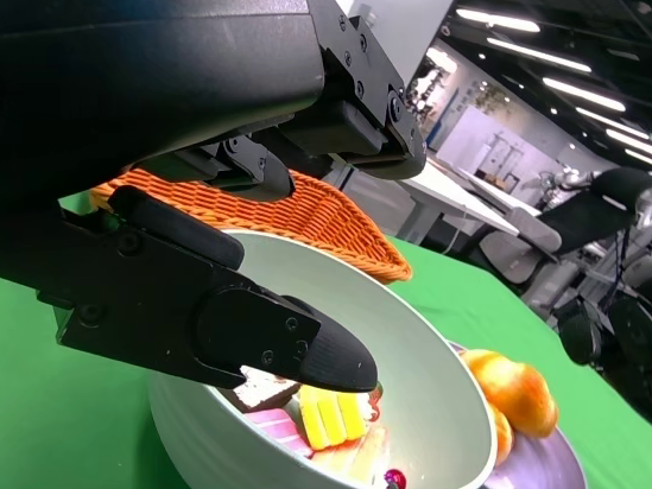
Given the surface at (593, 452) and the surface at (295, 402), return the one farther from the camera.
The surface at (593, 452).
The surface at (422, 464) from the surface at (593, 452), distance? Round it.
34 cm.
Compute the depth difference, the surface at (543, 156) minus the surface at (422, 464). Round it.
504 cm.
Who is nearer to the camera, the surface at (489, 230) or the surface at (473, 165)?
The surface at (489, 230).
What's the as-the-crow-flies distance from the surface at (588, 37) to the surface at (295, 402)? Round it.
562 cm.
How far off is the surface at (588, 37) from whoever took this picture? Round it.
467 cm.
